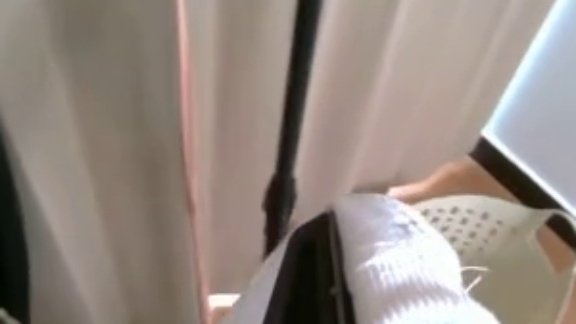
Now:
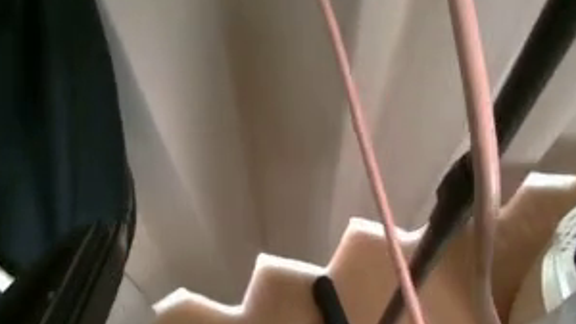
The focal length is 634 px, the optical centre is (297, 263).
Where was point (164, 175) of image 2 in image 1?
[45, 279]
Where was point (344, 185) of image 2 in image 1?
[193, 260]
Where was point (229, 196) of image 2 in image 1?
[100, 290]
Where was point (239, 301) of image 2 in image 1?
out of view
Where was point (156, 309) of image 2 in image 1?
out of view
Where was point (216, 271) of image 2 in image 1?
out of view
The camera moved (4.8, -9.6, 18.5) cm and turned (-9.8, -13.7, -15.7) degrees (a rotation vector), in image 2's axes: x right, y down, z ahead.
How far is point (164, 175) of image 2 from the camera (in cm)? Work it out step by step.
In image 1: (45, 279)
Lens distortion: small
Without the rotation = (45, 279) rotated by (9.8, 13.7, 15.7) degrees = (223, 127)
Disparity in x = 223 - 164 = 59 px
Pixels from centre = 223 - 297 = -74 px
Depth = (focal length * move right - pixels from centre * move ahead) / disparity = (634 * 4.8 - (-74) * 18.5) / 59 = (3043.2 - (-1369)) / 59 = 4412.2 / 59 = 74.8 cm
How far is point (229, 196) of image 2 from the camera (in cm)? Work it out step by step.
In image 1: (100, 290)
Lens distortion: small
Without the rotation = (100, 290) rotated by (9.8, 13.7, 15.7) degrees = (269, 151)
Disparity in y = 151 - 196 = -45 px
Pixels from centre = 151 - 263 = -112 px
Depth = (focal length * move down - pixels from centre * move ahead) / disparity = (634 * (-9.6) - (-112) * 18.5) / (-45) = (-6086.4 - (-2072)) / (-45) = -4014.4 / (-45) = 89.2 cm
